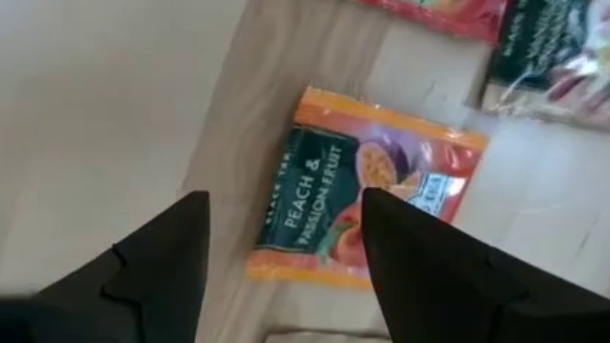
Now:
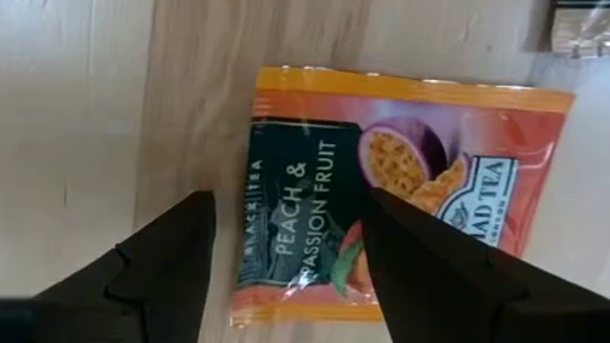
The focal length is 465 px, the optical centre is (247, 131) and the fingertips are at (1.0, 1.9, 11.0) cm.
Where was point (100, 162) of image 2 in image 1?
[176, 132]
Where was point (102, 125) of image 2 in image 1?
[183, 104]
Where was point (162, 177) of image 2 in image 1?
[212, 153]
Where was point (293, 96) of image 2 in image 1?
[323, 111]
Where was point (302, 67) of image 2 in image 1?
[332, 92]
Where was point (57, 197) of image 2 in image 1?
[139, 153]
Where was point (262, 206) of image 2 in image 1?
[284, 188]
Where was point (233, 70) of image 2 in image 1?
[280, 83]
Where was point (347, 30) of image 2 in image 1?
[360, 71]
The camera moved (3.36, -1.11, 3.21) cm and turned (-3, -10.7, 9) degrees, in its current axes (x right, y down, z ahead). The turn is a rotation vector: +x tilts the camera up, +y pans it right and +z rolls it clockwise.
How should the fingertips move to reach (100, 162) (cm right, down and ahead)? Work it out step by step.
Match in image 1: (176, 132)
Lens distortion: small
Without the rotation = (176, 132) rotated by (3, 10.7, -9) degrees = (262, 112)
Shift in x = 262 - 100 = 162 px
Pixels from centre = 262 - 247 = 15 px
Depth = (focal length * move right - pixels from centre * move ahead) / shift = (465 * 3.36 - 15 * 3.21) / 162 = (1562.4 - 48.15) / 162 = 1514.25 / 162 = 9.3 cm
Right of the camera = (x - centre x) * depth / focal length = (100 - 247) * 9.3 / 465 = -2.9 cm
Down from the camera = (y - centre y) * depth / focal length = (162 - 131) * 9.3 / 465 = 0.6 cm
Offset = (right, down, depth) - fingertips = (-2.9, 0.6, 9.3) - (1.0, 1.9, 11.0) = (-3.9, -1.3, -1.7) cm
Would the fingertips close on that exact spot? maybe
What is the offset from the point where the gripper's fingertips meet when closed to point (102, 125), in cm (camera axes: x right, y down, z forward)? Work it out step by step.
Match in image 1: (183, 104)
Lens distortion: small
Without the rotation = (183, 104) rotated by (3, 10.7, -9) degrees = (265, 83)
Shift in x = 265 - 102 = 163 px
Pixels from centre = 265 - 247 = 18 px
Depth = (focal length * move right - pixels from centre * move ahead) / shift = (465 * 3.36 - 18 * 3.21) / 163 = (1562.4 - 57.78) / 163 = 1504.62 / 163 = 9.2 cm
Right of the camera = (x - centre x) * depth / focal length = (102 - 247) * 9.2 / 465 = -2.9 cm
Down from the camera = (y - centre y) * depth / focal length = (125 - 131) * 9.2 / 465 = -0.1 cm
Offset = (right, down, depth) - fingertips = (-2.9, -0.1, 9.2) - (1.0, 1.9, 11.0) = (-3.9, -2.0, -1.8) cm
Would the fingertips close on that exact spot? no
